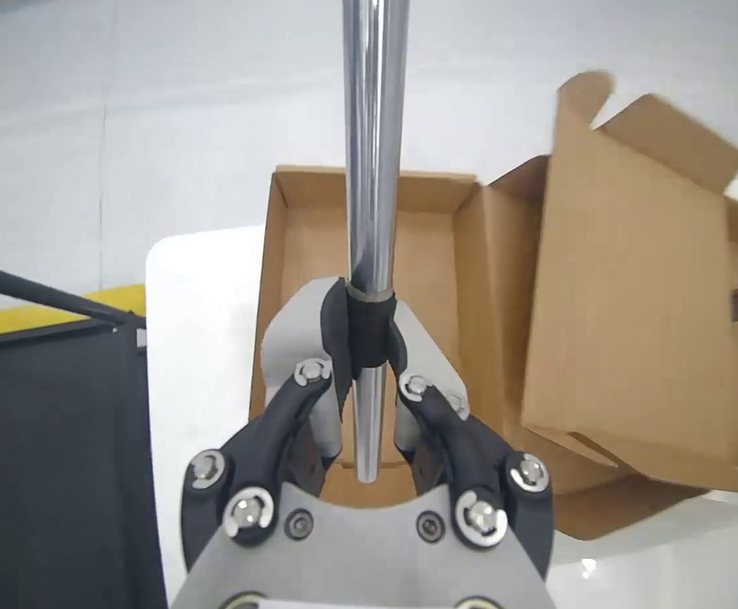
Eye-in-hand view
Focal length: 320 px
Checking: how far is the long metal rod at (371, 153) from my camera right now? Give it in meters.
0.090 m
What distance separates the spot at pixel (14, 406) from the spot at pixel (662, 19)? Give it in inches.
103.3 in
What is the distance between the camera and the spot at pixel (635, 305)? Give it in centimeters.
30.3 cm
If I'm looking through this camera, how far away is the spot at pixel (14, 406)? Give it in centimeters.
46.6 cm
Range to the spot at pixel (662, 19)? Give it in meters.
1.334 m
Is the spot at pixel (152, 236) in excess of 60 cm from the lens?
yes
